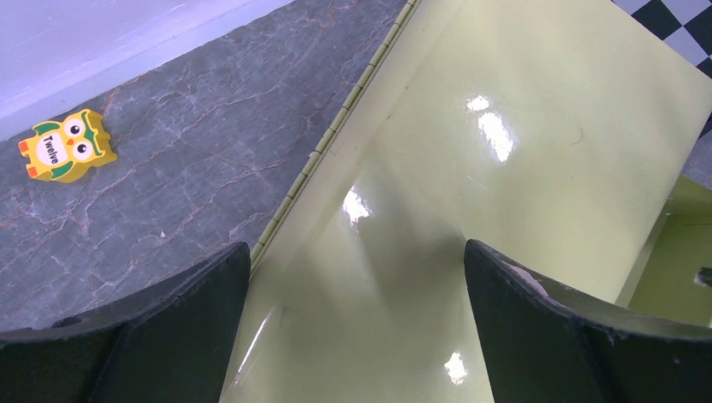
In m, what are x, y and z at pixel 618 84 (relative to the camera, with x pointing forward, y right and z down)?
(0.163, 0.118, -0.053)

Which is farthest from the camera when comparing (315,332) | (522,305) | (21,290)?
(21,290)

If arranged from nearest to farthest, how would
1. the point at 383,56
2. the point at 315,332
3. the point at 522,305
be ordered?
the point at 522,305
the point at 315,332
the point at 383,56

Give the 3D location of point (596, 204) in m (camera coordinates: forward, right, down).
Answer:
(0.160, 0.106, 0.002)

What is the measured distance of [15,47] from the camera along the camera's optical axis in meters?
0.311

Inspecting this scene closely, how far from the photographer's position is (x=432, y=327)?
5.82 inches

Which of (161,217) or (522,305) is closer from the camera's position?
(522,305)

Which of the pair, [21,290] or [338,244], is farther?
[21,290]

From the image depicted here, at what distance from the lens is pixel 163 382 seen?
0.269 ft

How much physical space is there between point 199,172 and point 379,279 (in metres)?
0.263

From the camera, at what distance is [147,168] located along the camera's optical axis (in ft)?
1.142

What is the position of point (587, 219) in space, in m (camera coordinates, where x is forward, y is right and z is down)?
(0.160, 0.102, 0.008)

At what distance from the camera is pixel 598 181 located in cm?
16.1

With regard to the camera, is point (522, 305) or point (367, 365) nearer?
point (522, 305)

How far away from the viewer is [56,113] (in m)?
0.357

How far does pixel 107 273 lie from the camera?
1.108ft

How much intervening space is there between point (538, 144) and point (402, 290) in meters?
0.085

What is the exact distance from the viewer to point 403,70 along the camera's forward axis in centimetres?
15.0

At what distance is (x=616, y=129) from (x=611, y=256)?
0.057 meters

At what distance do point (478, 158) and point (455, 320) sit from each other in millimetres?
68

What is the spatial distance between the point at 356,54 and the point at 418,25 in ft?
0.719

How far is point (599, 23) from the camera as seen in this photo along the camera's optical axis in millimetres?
162

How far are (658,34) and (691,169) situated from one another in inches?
5.20
